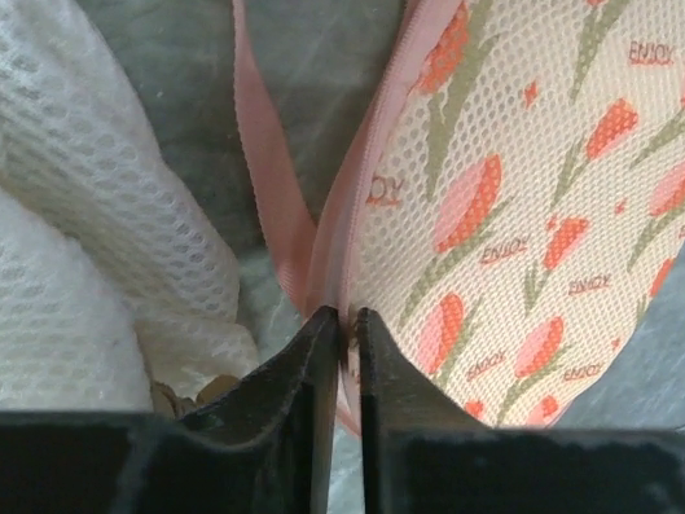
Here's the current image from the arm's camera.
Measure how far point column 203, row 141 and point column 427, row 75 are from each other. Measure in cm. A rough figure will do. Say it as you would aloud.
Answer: six centimetres
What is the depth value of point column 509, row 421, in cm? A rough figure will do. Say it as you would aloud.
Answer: twenty-three centimetres
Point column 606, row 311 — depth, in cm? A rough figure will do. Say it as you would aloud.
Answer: twenty-three centimetres
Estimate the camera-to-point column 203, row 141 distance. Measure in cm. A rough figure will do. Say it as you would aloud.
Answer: fourteen centimetres
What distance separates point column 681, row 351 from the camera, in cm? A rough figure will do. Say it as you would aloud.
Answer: forty-one centimetres
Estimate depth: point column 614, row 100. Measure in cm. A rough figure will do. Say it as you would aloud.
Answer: seventeen centimetres
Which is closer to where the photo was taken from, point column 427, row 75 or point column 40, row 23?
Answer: point column 40, row 23
